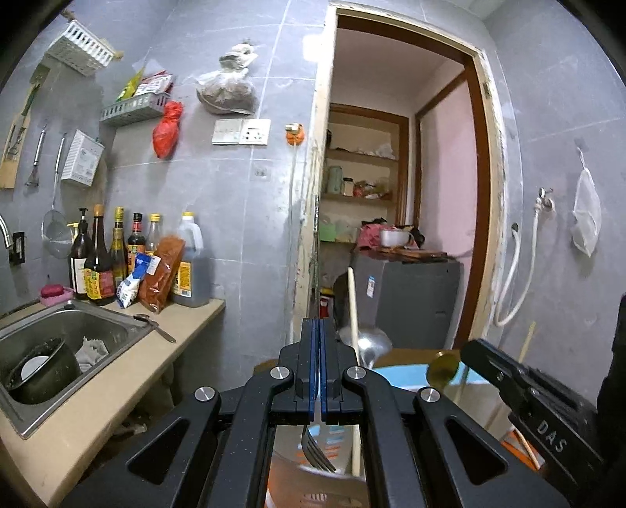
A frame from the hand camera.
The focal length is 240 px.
<question>What is the Euclidean distance between the spot at pixel (359, 257) and the ladle at (371, 343)? Answer in inches.</question>
<answer>47.9</answer>
<question>Now find how far the spot at pixel (371, 97) is from the spot at pixel (278, 246). Answer in inches.</question>
<answer>74.6</answer>
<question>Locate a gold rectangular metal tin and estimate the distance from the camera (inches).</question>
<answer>Not in frame.</answer>
<question>Estimate depth: the spoon at (156, 328). Answer in inches.</question>
<answer>16.3</answer>
<question>If I'm looking through this camera, how far away is the spot at pixel (210, 291)? Answer in inches.</question>
<answer>26.4</answer>
